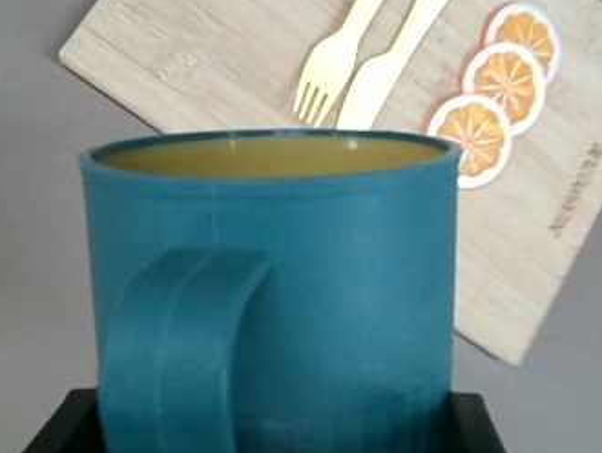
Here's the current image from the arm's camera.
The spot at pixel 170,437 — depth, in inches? I'd say 4.3 inches.
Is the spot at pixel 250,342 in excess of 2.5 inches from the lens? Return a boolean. true
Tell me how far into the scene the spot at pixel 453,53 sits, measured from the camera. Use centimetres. Its depth is about 42.3 centimetres.
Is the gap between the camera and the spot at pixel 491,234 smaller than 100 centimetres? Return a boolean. true
